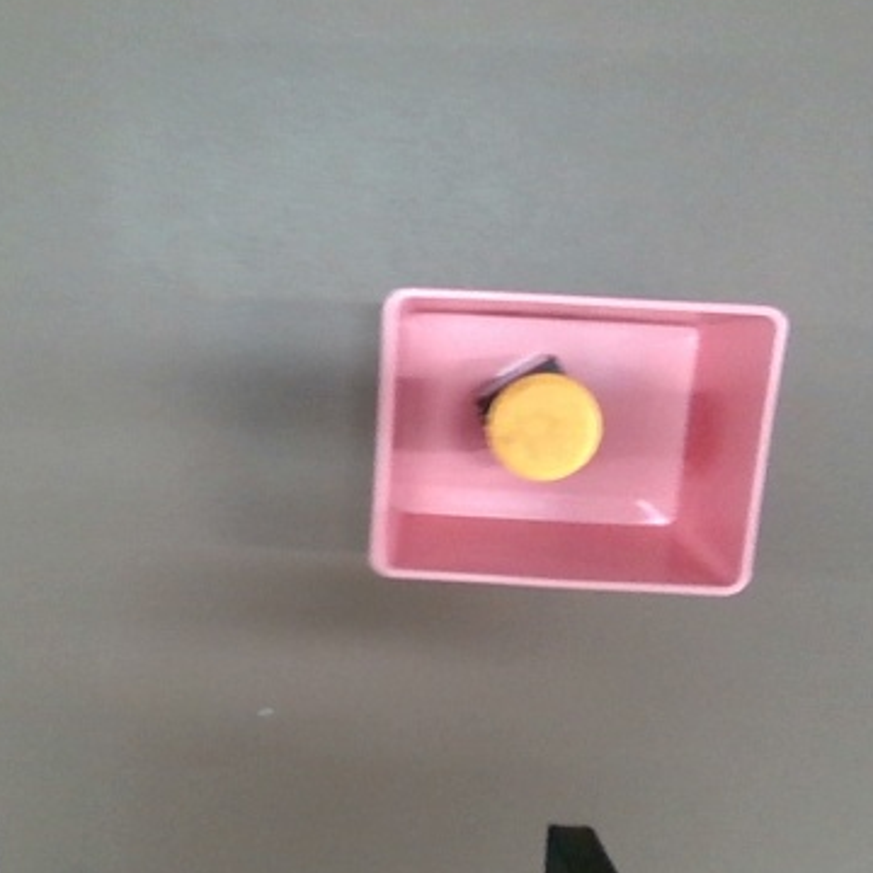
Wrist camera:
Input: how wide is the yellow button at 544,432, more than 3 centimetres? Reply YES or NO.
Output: YES.
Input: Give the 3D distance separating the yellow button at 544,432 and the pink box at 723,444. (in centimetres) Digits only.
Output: 9.2
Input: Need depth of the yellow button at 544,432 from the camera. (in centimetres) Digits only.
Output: 33.9
